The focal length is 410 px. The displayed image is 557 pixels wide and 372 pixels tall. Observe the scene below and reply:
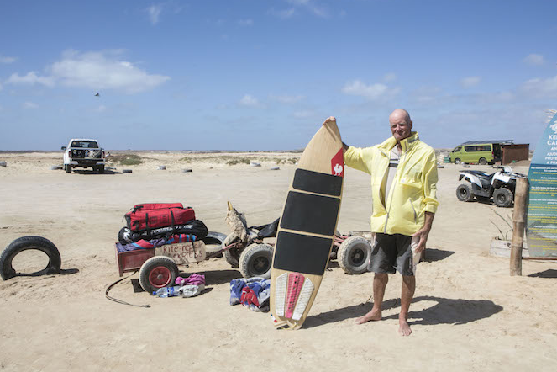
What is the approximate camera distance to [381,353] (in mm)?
3685

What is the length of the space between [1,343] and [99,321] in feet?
2.98

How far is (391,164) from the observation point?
4.17m

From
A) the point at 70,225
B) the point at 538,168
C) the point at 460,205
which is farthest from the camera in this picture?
the point at 460,205

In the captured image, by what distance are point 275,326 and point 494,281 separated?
329 cm

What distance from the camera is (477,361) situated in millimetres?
3508

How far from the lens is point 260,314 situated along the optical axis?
469cm

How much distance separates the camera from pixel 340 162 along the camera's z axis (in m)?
4.60

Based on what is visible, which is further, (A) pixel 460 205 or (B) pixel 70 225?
(A) pixel 460 205

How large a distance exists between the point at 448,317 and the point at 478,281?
148 centimetres

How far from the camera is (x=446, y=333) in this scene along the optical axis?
409 centimetres

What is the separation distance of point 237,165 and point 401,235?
2840 cm

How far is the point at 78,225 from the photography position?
985 cm

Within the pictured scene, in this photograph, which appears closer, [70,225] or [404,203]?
[404,203]

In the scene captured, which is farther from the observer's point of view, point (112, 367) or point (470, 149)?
point (470, 149)

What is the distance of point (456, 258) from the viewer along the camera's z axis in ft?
22.7

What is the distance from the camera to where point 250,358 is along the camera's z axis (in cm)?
366

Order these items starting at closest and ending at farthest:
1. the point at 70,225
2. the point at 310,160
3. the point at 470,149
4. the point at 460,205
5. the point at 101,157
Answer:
the point at 310,160 → the point at 70,225 → the point at 460,205 → the point at 101,157 → the point at 470,149

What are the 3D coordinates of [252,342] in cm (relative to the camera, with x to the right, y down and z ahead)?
(-26, 153, 398)

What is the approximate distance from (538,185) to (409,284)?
10.0 ft

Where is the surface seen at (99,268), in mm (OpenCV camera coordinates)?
(-2890, 1337, 6544)

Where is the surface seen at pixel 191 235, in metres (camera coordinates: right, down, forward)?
(-1.27, 0.72, 5.92)

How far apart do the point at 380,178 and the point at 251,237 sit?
2.67 m
